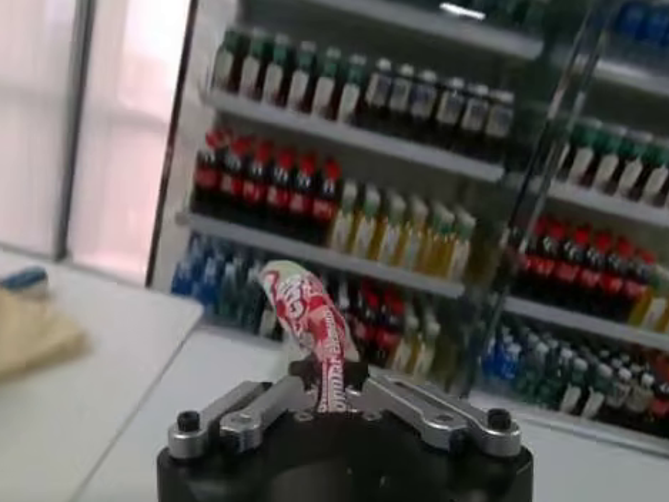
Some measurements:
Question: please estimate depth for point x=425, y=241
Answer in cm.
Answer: 143.7 centimeters

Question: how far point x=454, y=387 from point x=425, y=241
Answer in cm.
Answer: 43.9 centimeters

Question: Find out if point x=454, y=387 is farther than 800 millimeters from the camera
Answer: Yes

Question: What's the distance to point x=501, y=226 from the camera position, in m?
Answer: 1.339 meters

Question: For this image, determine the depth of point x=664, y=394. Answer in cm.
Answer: 155.1 centimeters

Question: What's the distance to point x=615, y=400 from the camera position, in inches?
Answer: 60.7 inches

